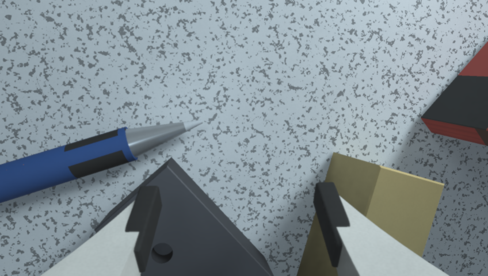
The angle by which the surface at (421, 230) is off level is 0 deg.
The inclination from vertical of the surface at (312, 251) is 0 deg.
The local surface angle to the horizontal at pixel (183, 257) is 0 deg.
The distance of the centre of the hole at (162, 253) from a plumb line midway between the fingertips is 1.8 in.
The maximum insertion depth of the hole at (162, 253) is 0.4 in.
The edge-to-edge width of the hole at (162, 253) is 0.4 in.
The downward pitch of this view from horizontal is 80 deg.
